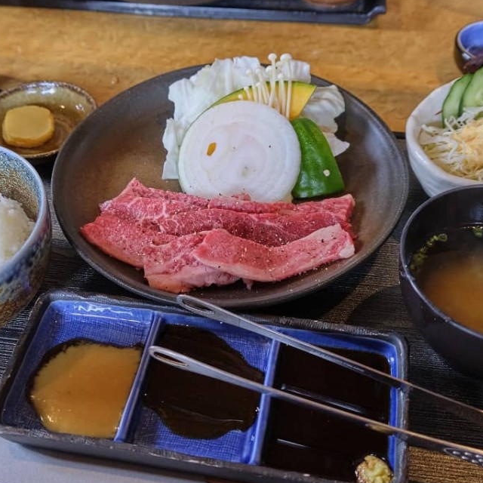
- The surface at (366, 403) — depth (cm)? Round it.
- 40cm
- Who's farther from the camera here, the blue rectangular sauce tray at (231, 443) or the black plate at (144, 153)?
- the black plate
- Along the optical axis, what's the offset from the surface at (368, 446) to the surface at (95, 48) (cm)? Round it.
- 29cm
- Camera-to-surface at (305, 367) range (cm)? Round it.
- 42cm
